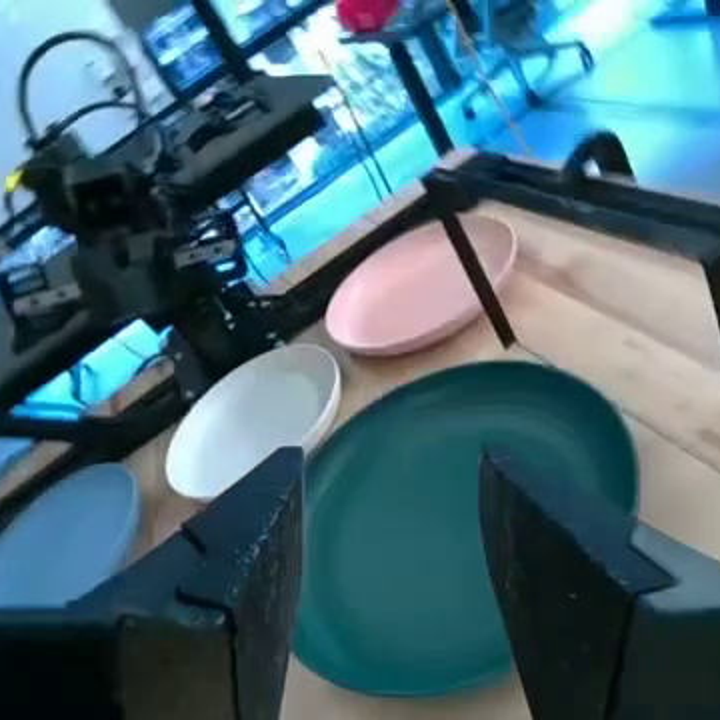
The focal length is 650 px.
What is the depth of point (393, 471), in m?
0.388
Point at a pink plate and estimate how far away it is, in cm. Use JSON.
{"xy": [405, 301], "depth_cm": 64.7}
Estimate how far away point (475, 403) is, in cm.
38.6
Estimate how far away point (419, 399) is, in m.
0.401
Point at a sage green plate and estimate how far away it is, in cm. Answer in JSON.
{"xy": [401, 631], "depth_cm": 31.0}
